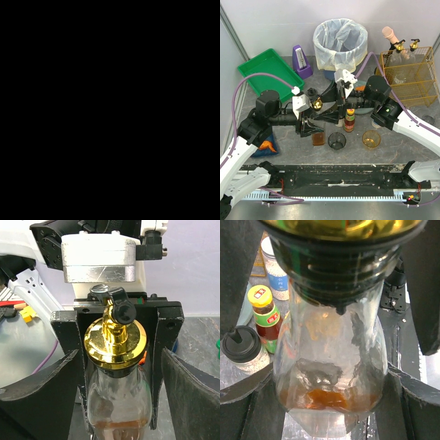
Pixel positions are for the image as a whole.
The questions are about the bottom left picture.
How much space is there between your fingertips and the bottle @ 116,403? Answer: About 0.036 m straight-line.
